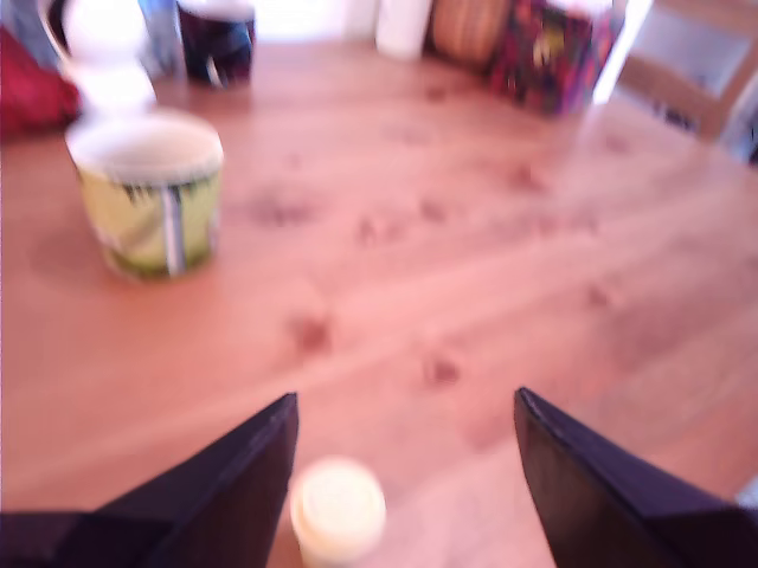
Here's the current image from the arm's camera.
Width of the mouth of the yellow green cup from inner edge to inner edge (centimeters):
8
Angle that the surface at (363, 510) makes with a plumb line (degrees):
86
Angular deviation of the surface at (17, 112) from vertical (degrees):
10
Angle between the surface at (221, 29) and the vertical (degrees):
1
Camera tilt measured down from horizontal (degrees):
39
